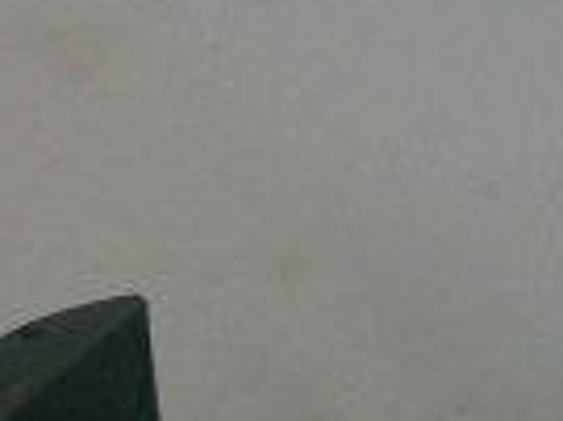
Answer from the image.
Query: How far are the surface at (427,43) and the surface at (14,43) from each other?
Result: 10 cm
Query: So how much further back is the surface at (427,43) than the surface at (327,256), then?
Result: 4 cm
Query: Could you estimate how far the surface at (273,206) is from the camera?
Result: 21 cm
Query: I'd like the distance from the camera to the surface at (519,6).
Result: 25 cm
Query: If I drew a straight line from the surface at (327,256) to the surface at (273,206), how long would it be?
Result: 2 cm
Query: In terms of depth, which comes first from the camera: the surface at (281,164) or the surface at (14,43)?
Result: the surface at (281,164)
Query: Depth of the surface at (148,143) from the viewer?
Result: 23 cm
